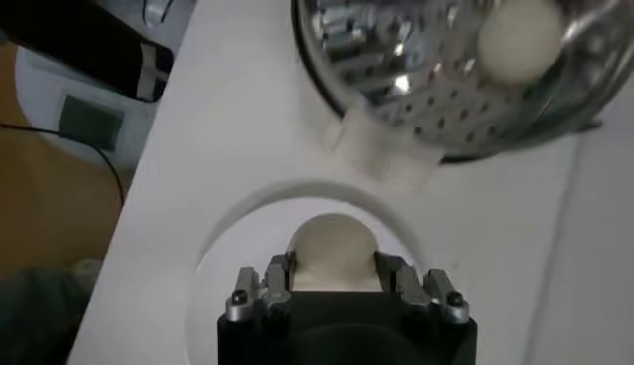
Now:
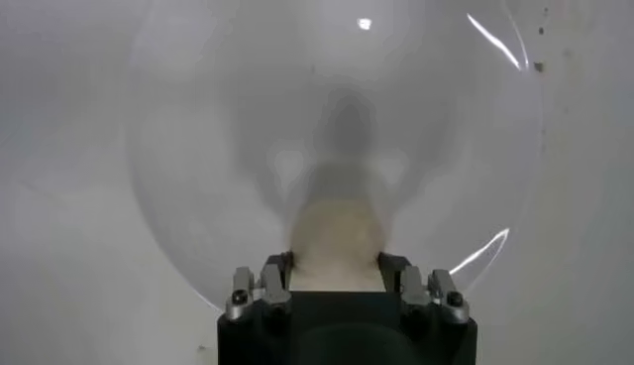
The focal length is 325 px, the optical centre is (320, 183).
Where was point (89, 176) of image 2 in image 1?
[160, 308]
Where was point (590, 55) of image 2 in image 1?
[471, 292]
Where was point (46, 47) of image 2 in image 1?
[158, 232]
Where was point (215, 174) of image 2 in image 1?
hidden
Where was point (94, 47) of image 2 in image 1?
[183, 237]
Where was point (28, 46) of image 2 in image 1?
[149, 230]
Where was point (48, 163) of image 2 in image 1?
[139, 296]
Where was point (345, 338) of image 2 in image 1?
on the gripper
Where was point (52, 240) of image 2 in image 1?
[127, 341]
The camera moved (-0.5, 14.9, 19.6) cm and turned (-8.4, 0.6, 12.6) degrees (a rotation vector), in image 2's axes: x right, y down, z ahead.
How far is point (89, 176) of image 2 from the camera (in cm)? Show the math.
Match in image 1: (160, 308)
Lens distortion: small
Without the rotation = (160, 308) rotated by (8.4, -0.6, -12.6) degrees = (189, 287)
Parallax in y = 287 - 176 = 111 px
Pixels from centre = 287 - 183 = 104 px
Depth = (focal length * move down - pixels from centre * move ahead) / parallax = (325 * 14.9 - 104 * 19.6) / 111 = (4842.5 - 2038.4) / 111 = 2804.1 / 111 = 25.3 cm
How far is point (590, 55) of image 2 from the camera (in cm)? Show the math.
Match in image 1: (471, 292)
Lens distortion: small
Without the rotation = (471, 292) rotated by (8.4, -0.6, -12.6) degrees = (477, 208)
Parallax in y = 208 - 55 = 153 px
Pixels from centre = 208 - 183 = 25 px
Depth = (focal length * move down - pixels from centre * move ahead) / parallax = (325 * 14.9 - 25 * 19.6) / 153 = (4842.5 - 490) / 153 = 4352.5 / 153 = 28.4 cm
